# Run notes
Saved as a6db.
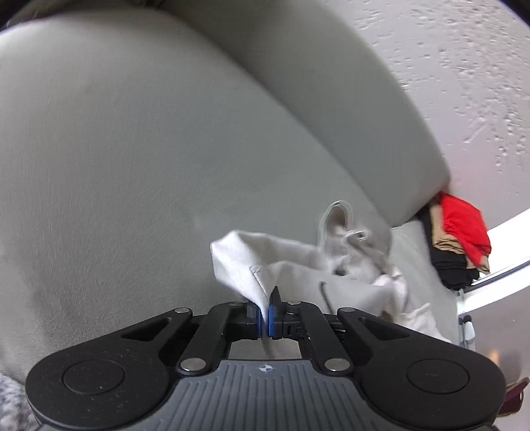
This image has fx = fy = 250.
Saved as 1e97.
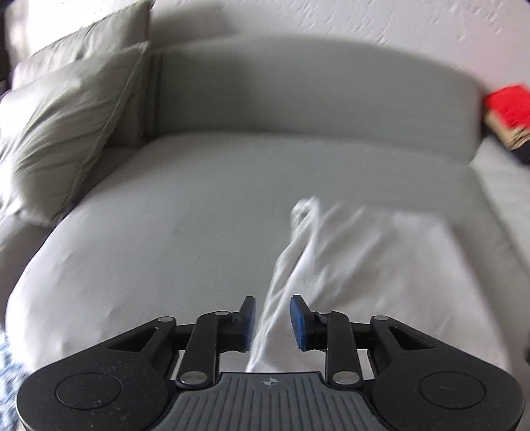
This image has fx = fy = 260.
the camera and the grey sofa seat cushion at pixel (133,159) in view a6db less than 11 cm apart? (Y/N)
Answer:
N.
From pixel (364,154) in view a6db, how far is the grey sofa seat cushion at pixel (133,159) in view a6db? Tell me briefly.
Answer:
It comes to 52.1 cm.
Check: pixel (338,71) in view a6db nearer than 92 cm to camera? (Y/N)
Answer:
Y.
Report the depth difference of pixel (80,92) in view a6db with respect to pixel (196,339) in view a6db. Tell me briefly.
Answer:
Just about 11.1 cm.
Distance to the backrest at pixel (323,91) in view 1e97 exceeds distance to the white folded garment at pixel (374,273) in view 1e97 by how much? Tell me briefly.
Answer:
Around 31.6 cm deeper.
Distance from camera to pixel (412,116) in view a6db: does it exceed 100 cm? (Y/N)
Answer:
N.
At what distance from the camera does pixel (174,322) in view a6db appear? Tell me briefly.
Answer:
It's roughly 8.5 cm from the lens.
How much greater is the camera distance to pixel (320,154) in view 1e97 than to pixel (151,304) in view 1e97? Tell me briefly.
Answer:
19.0 cm.
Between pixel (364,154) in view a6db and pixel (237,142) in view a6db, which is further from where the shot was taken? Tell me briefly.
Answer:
Pixel (364,154) in view a6db lies farther out.
